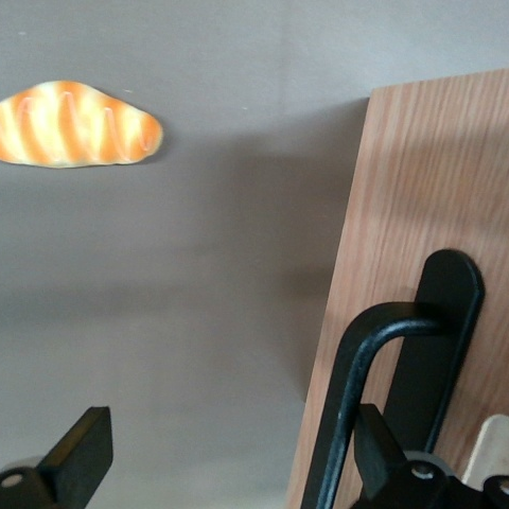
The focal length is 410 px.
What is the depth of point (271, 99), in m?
0.353
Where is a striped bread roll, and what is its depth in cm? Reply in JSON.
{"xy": [64, 123], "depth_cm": 29.5}
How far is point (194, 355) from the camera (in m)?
0.418
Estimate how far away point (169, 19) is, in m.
0.318
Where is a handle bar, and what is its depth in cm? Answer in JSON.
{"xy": [346, 402], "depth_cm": 16.0}
